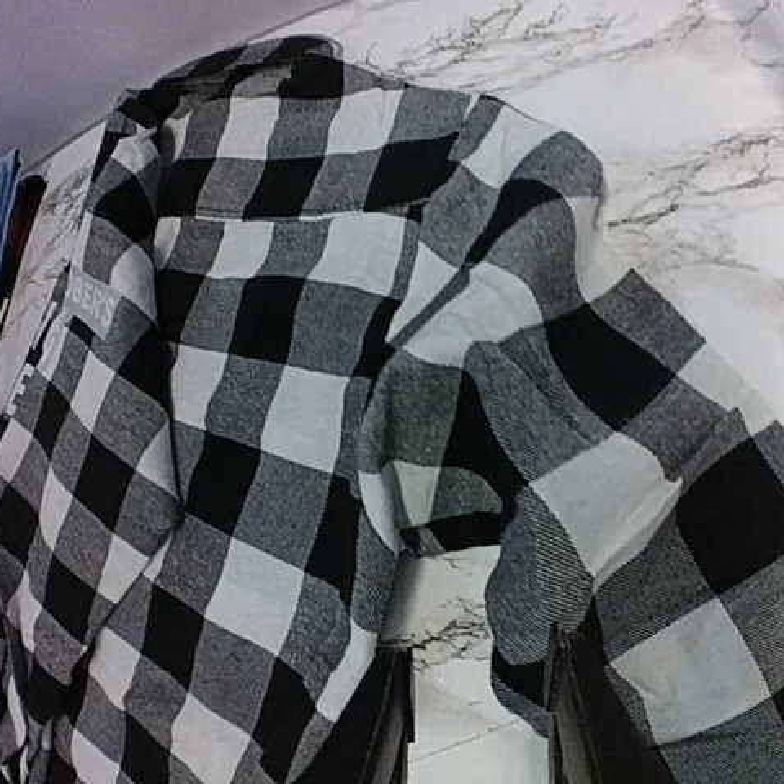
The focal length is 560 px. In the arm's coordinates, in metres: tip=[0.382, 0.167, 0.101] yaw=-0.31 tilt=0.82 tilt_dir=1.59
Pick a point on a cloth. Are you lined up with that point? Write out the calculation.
Cloth: at (347, 338)
Going straight down, the gripper lands at: (550, 620)
Gap right in the image ≈ -0.077 m
Gap up in the image ≈ 0.109 m
Image right, in the arm's axes = (cos(yaw), sin(yaw)) = (cos(-0.31), sin(-0.31)) = (0.952, -0.305)
Image up, in the arm's axes = (-sin(yaw), cos(yaw)) = (0.305, 0.952)
Move = gap right * image right + gap up * image up = -0.077 * (0.952, -0.305) + 0.109 * (0.305, 0.952) = (-0.040, 0.127) m
New position = tip + move = (0.382, 0.167) + (-0.040, 0.127) = (0.342, 0.294) m
Distance to move = sqrt((-0.040)^2 + 0.127^2) = 0.133 m
Lined up (within 0.02 m)? 0.133 >= 0.02, so no
